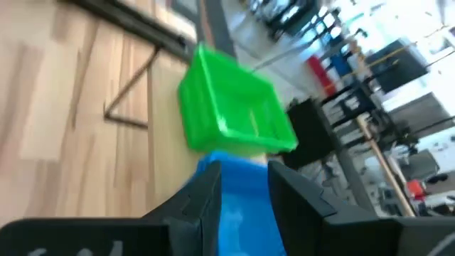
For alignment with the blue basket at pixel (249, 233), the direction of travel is right.
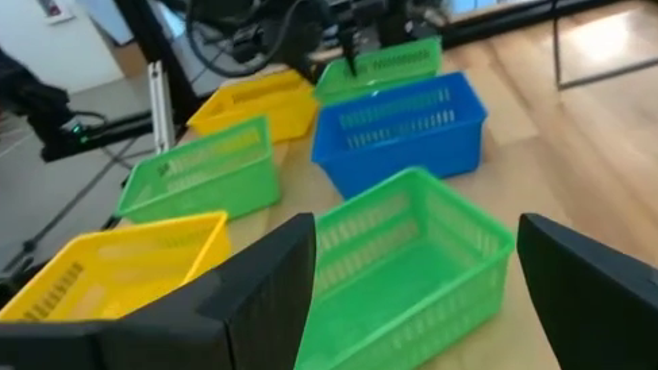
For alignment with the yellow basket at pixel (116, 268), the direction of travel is left.
